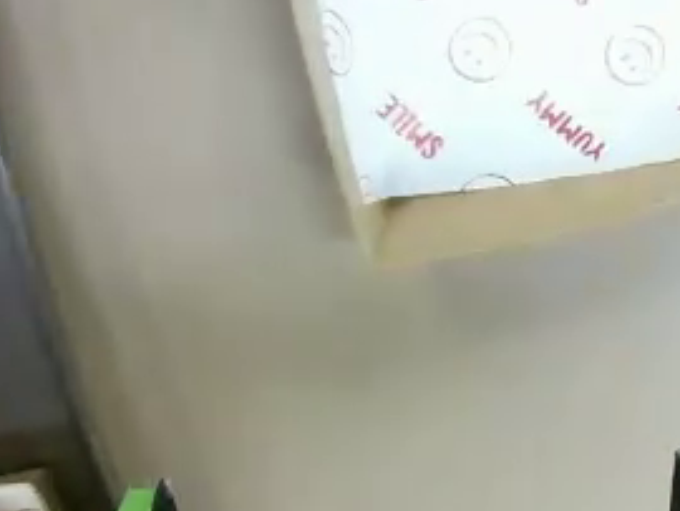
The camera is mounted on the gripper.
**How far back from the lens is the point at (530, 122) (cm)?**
25 cm.

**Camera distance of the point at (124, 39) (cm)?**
24 cm.

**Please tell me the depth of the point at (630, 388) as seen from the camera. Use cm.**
27 cm.

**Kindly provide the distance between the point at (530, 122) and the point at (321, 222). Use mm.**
65 mm.

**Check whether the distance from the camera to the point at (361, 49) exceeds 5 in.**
Yes.

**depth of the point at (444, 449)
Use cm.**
27 cm.

